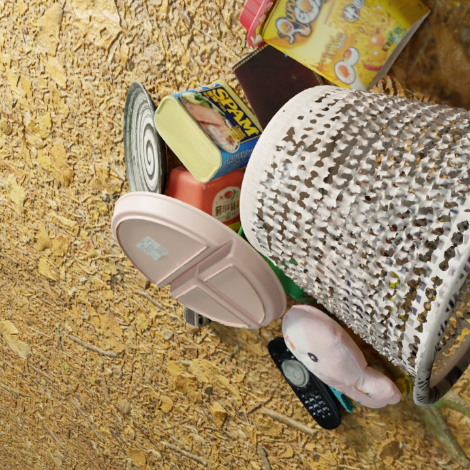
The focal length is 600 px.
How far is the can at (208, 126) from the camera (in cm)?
65.5
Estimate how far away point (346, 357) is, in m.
0.659
